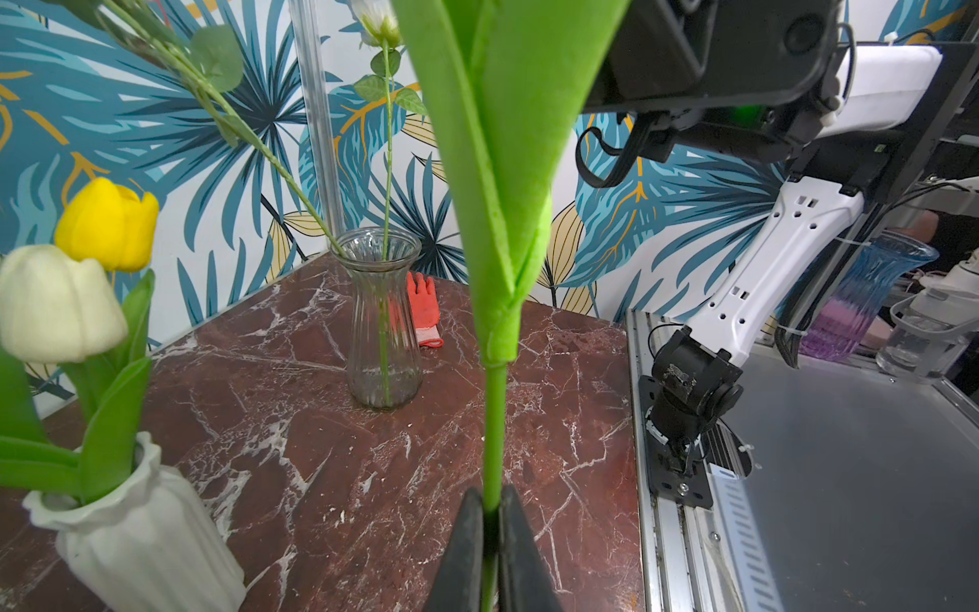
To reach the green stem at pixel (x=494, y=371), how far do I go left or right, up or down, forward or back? 0.1 cm right, 4.3 cm up and 0.3 cm back
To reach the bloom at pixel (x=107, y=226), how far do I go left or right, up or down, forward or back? 19.2 cm left, 4.4 cm up and 10.8 cm forward
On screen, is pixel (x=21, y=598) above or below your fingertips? below
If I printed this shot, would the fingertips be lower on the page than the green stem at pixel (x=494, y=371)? yes
